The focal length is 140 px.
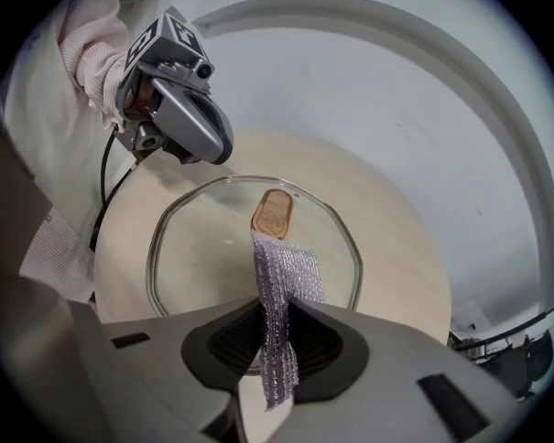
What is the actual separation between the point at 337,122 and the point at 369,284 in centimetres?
79.0

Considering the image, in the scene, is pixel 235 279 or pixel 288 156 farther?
pixel 288 156

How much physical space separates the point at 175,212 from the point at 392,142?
2.963 ft

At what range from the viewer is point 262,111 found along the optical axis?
77.5 cm

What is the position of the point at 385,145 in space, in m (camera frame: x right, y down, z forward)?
(0.554, -0.396, 0.554)

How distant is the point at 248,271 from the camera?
0.170m

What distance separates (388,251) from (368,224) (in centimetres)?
7.6

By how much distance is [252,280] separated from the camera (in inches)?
6.43

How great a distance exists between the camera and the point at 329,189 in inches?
13.28

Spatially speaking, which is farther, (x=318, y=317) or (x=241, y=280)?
(x=241, y=280)

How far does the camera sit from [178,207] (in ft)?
0.671

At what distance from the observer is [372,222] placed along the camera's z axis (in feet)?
0.972

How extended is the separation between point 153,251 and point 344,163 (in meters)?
0.635

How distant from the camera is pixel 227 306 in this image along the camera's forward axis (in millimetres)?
76

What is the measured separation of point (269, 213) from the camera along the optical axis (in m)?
0.141

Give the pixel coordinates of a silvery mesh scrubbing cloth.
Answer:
(285, 272)

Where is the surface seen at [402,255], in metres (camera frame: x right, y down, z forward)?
(0.296, 0.079, 0.252)

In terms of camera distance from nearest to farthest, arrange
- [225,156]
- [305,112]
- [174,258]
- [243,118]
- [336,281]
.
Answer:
[225,156] → [174,258] → [336,281] → [305,112] → [243,118]
